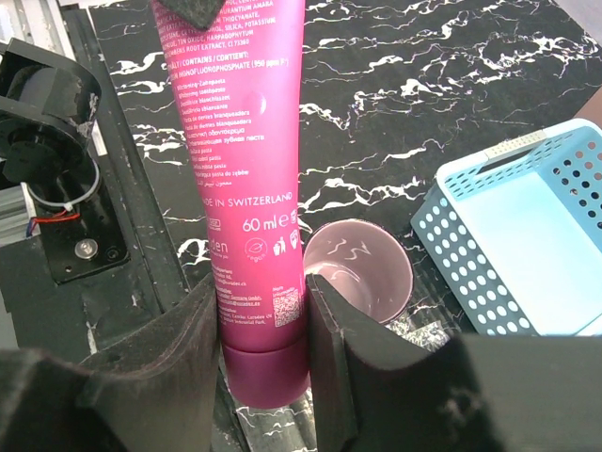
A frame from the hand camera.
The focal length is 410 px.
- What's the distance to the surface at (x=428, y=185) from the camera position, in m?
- 0.475 m
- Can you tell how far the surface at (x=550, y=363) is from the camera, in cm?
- 3.4 cm
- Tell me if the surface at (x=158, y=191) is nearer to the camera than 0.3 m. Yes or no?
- No
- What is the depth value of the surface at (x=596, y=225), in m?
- 0.466 m
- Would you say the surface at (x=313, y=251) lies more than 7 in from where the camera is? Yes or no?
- Yes
